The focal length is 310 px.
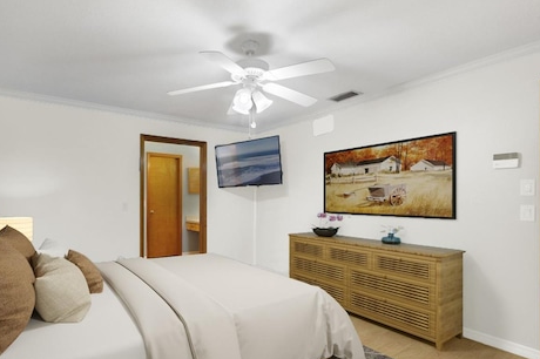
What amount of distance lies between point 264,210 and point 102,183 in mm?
2543

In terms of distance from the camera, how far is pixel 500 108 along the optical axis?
294cm

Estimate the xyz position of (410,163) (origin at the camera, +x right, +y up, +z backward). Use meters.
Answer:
(1.42, 0.15, -3.46)

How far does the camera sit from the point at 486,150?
300cm

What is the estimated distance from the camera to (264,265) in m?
5.16

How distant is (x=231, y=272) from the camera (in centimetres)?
259

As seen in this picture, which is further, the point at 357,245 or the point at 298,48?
the point at 357,245

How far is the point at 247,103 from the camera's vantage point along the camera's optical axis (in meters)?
2.64

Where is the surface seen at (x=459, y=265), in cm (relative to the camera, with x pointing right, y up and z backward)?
(168, -79, -299)

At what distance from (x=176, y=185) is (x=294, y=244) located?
2933 mm

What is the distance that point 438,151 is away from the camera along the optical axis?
3.27 meters

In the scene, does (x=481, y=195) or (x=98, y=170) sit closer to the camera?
(x=481, y=195)

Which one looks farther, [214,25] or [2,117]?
[2,117]

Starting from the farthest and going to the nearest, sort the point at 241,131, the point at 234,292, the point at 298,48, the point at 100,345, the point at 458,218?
the point at 241,131 → the point at 458,218 → the point at 298,48 → the point at 234,292 → the point at 100,345

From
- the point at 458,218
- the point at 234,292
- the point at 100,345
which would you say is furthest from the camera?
the point at 458,218

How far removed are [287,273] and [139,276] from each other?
2.90 meters

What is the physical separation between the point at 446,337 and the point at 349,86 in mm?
2536

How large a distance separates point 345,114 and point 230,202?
7.24ft

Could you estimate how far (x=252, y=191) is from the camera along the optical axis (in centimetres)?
536

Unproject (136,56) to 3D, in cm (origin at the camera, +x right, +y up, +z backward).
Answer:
(-114, 103, -260)

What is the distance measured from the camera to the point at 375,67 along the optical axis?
120 inches

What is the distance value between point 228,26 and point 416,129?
2230 mm

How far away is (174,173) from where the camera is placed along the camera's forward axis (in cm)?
591
